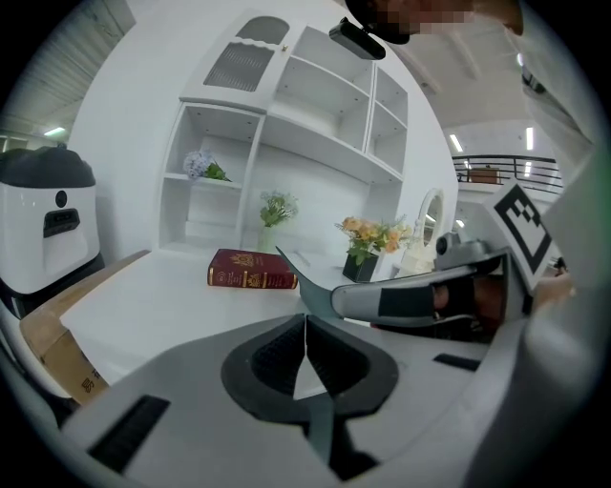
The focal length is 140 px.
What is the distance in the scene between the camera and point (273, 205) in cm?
53.7

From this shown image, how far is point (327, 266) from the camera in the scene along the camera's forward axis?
0.64 m

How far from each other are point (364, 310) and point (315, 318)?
1.42 inches

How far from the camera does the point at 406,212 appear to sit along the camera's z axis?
1.05 meters

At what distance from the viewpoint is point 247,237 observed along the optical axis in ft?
2.23

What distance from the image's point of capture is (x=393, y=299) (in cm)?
8.2

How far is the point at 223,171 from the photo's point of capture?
562 millimetres

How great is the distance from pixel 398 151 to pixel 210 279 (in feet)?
3.31

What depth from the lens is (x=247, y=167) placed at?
0.40 m

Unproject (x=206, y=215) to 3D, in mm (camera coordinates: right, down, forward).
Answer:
(-452, -128, 588)

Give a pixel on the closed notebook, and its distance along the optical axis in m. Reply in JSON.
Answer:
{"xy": [251, 269], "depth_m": 0.340}

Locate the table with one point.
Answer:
[161,306]

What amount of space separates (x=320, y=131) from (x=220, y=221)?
0.57 metres

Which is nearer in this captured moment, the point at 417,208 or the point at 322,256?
the point at 322,256

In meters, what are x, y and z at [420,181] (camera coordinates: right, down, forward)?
(1.055, -0.564, 1.042)

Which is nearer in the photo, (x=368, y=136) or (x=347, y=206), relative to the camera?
(x=368, y=136)

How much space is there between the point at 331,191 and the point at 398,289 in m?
0.77

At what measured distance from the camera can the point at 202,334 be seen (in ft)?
0.57

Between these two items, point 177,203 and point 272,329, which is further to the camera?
point 177,203
